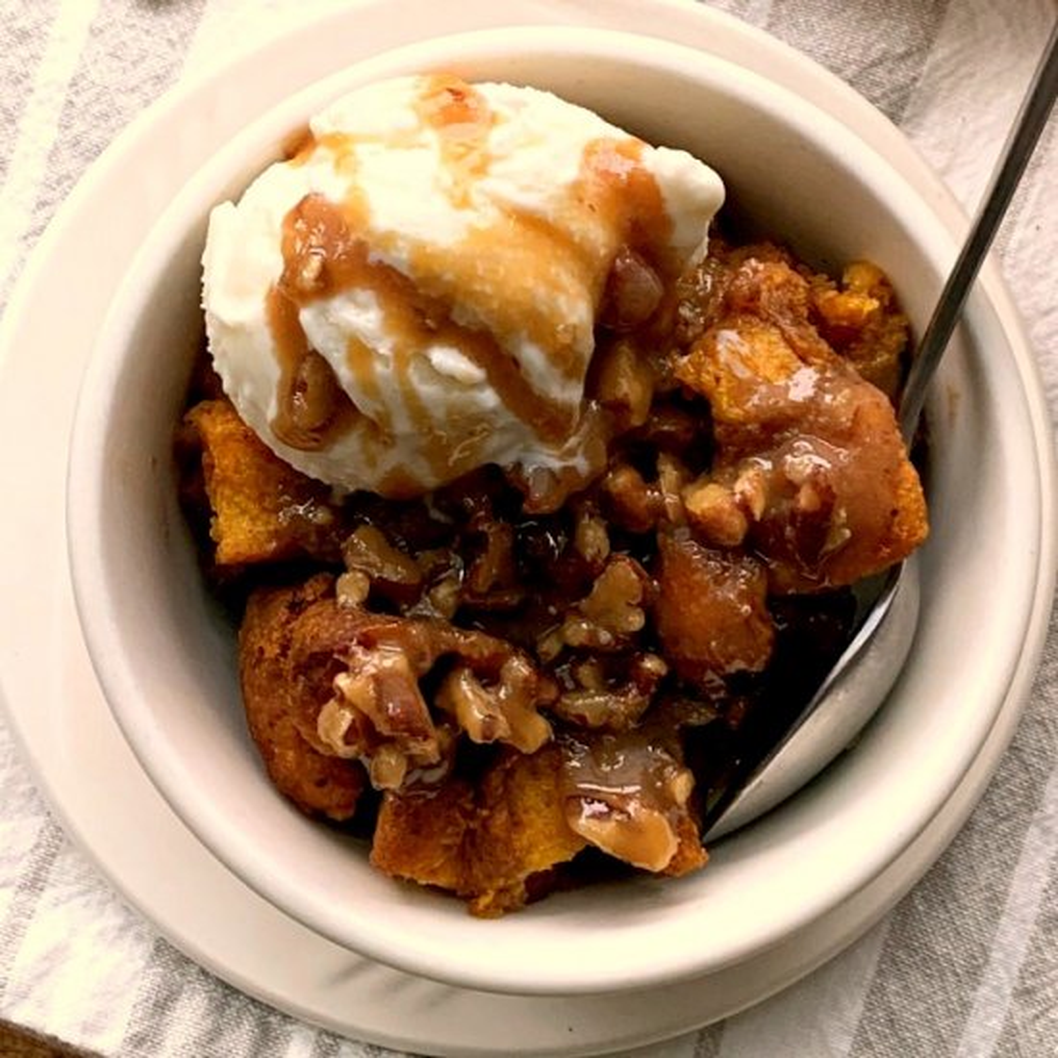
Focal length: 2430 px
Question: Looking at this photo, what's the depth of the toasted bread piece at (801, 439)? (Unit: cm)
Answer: It's roughly 32.1 centimeters from the lens.

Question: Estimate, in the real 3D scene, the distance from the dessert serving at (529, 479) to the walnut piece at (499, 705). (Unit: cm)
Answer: 3.0 centimeters

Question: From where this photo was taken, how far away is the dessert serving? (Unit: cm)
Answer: Around 32.2 centimeters.

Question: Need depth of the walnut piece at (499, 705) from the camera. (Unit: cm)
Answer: Close to 32.3 centimeters.

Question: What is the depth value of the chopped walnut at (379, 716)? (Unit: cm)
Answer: I'd estimate 31.5 centimeters.

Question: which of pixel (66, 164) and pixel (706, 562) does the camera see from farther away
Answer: It would be pixel (66, 164).

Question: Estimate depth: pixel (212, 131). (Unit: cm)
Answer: Around 36.2 centimeters.

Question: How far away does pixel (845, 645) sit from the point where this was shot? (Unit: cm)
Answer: Approximately 34.5 centimeters.

